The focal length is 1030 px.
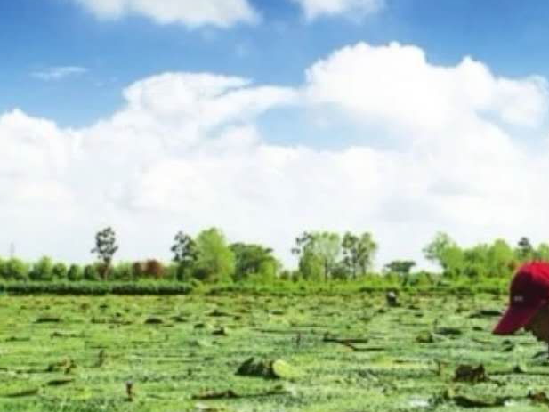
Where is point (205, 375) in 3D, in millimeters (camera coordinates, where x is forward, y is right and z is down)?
(11055, -713, 1784)

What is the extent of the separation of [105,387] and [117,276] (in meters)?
59.6

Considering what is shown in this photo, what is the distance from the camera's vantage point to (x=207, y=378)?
1071 cm

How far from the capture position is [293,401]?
29.1 ft

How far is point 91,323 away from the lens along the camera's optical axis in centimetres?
2138

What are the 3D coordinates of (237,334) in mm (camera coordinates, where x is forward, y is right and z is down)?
(17780, -611, 2184)

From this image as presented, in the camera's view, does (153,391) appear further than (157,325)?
No

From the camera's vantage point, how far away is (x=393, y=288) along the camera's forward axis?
155ft

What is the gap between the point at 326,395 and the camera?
926 cm

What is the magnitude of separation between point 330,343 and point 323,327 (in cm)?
427

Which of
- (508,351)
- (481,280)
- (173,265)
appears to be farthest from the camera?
(173,265)

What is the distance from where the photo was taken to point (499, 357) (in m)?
13.1

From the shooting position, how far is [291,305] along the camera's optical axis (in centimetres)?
3057

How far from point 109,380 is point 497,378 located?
3.98 metres

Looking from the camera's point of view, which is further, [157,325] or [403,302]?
[403,302]

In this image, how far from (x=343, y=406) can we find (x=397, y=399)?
58cm

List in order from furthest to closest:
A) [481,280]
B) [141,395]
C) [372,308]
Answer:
[481,280], [372,308], [141,395]

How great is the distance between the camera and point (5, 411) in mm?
8529

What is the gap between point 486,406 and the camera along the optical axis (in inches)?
329

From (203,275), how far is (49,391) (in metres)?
64.8

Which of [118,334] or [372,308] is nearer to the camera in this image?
[118,334]

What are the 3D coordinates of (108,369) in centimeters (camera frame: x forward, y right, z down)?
(1194, -183, 184)

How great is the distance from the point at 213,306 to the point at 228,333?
476 inches
